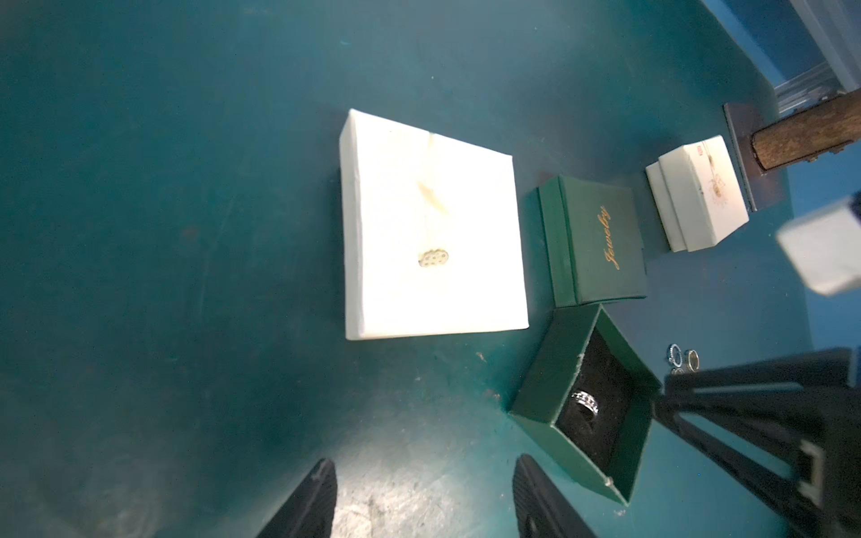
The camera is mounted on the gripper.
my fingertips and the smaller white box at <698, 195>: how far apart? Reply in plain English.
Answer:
Around 31.2 centimetres to the smaller white box at <698, 195>.
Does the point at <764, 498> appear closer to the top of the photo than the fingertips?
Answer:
Nope.
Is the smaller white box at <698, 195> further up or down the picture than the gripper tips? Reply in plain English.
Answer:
In the picture, the smaller white box at <698, 195> appears further up.
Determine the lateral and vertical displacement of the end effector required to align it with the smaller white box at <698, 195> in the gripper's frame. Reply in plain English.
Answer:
The sideways and vertical offset from the gripper's axis to the smaller white box at <698, 195> is 23.5 centimetres right and 3.5 centimetres up.
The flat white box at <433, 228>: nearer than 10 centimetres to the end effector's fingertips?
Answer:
yep
